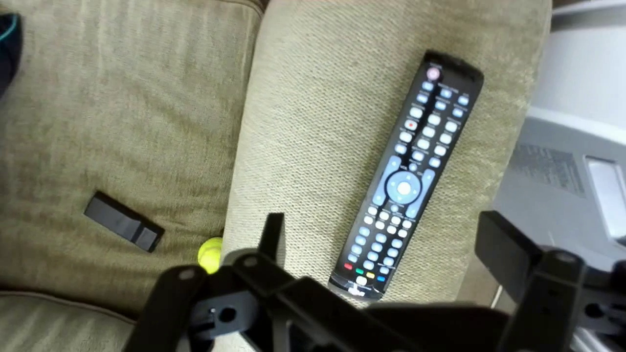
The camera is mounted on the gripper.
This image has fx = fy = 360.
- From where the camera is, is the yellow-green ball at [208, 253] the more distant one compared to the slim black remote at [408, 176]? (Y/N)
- Y
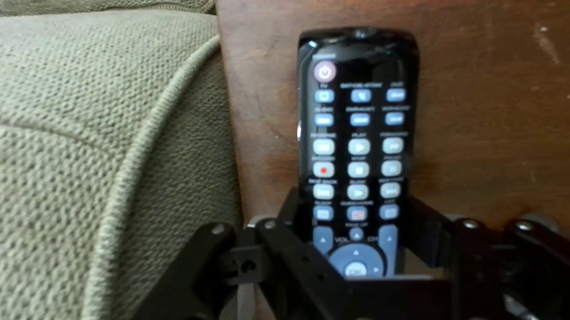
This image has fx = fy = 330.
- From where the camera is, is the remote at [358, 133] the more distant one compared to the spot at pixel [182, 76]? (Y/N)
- N
